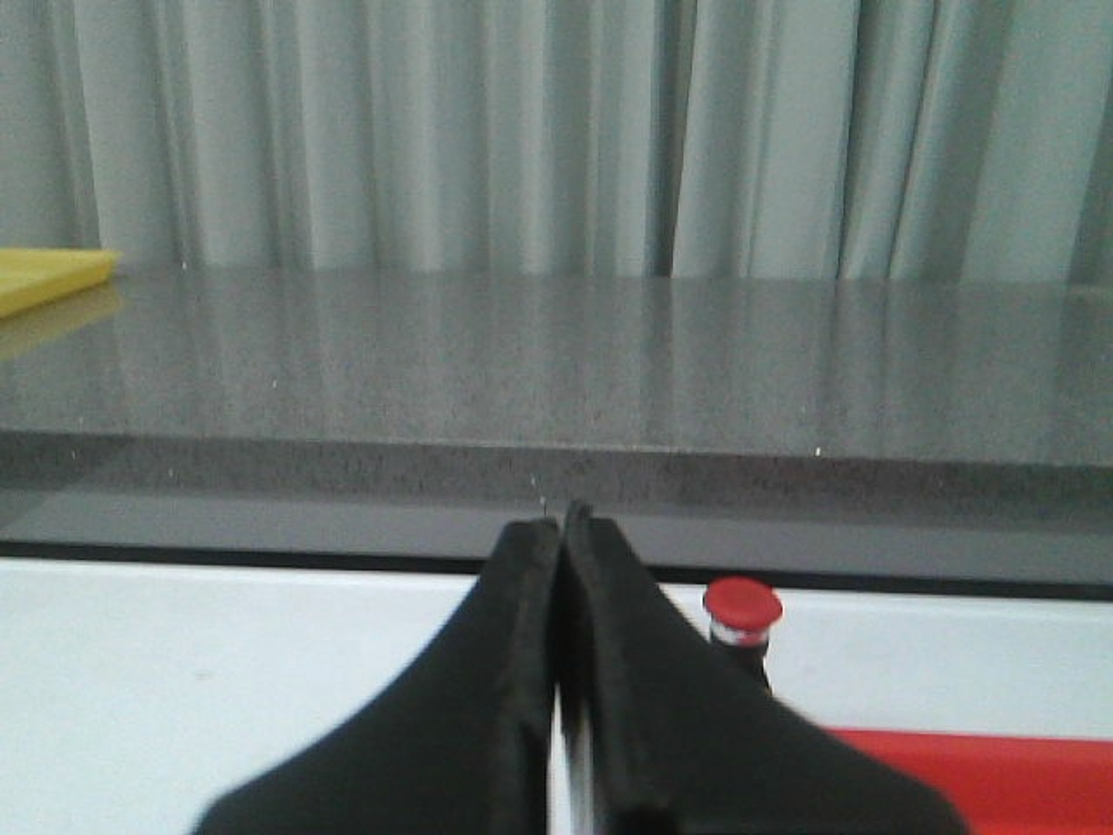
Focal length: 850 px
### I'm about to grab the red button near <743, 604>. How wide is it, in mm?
approximately 36 millimetres

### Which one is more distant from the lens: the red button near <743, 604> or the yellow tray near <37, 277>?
the yellow tray

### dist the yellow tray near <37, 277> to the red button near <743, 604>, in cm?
approximately 88.2 centimetres

